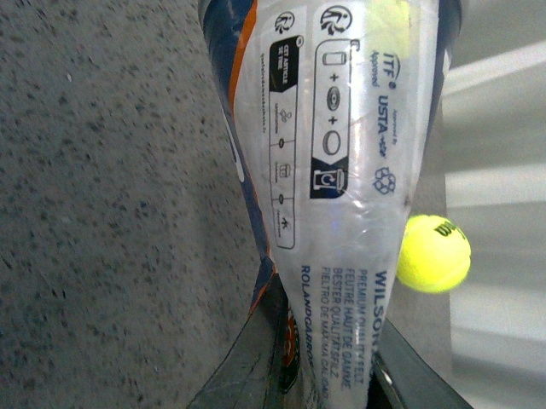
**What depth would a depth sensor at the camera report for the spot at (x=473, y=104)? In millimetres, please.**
about 441 millimeters

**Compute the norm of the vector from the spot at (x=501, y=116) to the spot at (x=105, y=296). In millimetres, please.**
about 491 millimeters

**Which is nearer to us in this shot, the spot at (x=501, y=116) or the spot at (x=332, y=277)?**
the spot at (x=332, y=277)

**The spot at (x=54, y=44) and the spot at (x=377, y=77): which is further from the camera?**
the spot at (x=54, y=44)

